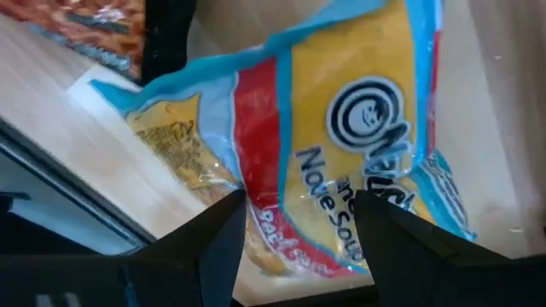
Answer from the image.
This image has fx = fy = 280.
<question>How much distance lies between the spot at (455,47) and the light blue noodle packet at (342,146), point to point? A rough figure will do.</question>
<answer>62 mm</answer>
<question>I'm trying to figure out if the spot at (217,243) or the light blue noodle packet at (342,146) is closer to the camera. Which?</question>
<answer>The spot at (217,243)</answer>
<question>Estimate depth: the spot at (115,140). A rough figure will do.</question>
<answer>163 mm</answer>
